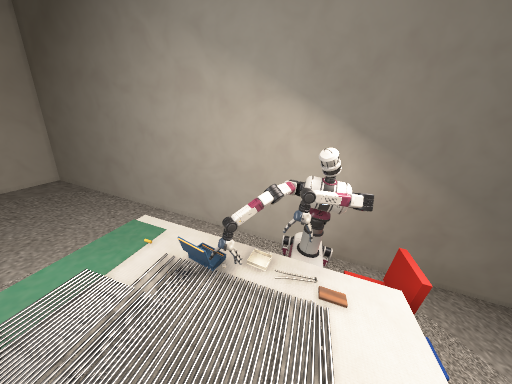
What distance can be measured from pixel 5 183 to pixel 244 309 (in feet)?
13.921

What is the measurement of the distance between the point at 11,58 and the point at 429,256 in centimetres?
596.5

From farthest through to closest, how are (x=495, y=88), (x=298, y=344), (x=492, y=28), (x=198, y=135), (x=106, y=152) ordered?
(x=106, y=152)
(x=198, y=135)
(x=495, y=88)
(x=492, y=28)
(x=298, y=344)

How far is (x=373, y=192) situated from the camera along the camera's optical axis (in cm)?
212.4

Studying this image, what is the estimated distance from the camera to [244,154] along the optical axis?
239.2 cm

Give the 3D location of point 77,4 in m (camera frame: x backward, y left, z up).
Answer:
(-2.344, 2.162, 2.271)

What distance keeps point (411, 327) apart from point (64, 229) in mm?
3409

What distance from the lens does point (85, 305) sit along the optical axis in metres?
0.856

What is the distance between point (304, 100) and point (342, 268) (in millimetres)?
1993

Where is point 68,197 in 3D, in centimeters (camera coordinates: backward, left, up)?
(-303.4, 293.8, -8.6)

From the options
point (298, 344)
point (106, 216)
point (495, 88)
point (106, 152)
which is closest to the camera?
point (298, 344)

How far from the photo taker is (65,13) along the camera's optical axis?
2426 mm

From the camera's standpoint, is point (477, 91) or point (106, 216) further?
point (106, 216)

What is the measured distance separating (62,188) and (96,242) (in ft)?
10.098

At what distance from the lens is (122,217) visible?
2.734 metres

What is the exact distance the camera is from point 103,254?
3.737 ft

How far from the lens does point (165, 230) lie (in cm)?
142.5

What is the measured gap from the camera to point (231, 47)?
203.6 cm

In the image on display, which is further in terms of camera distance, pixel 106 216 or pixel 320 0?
pixel 106 216

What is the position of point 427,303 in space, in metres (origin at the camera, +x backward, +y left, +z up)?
(-2.037, -1.805, -1.173)

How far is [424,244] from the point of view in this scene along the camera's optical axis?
215.8cm

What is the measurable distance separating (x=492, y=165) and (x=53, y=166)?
5.956m

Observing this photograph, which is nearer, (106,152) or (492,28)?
(492,28)
